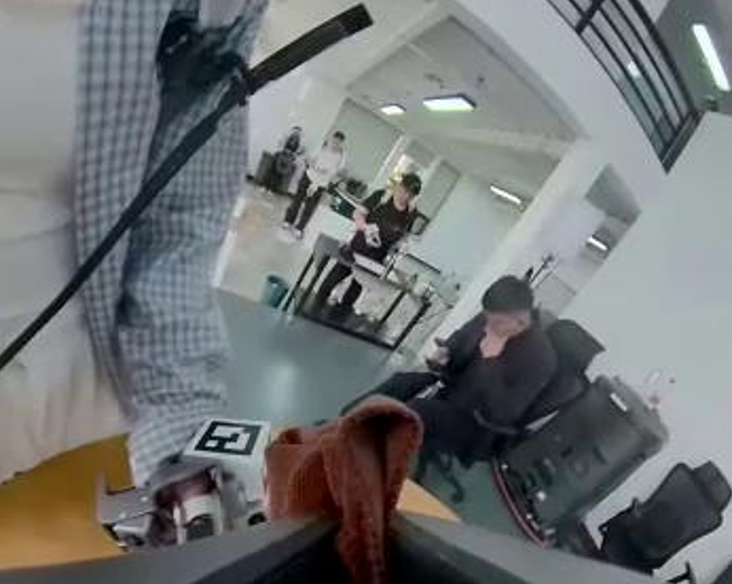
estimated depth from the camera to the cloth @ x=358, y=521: 0.3 feet.
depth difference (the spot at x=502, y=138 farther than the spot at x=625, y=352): 5.5 feet.
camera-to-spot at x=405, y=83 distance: 12.6 feet.
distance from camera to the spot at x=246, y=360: 5.6 feet.
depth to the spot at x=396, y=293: 8.5 feet.
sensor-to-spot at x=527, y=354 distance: 3.9 feet.
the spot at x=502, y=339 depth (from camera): 4.0 feet.
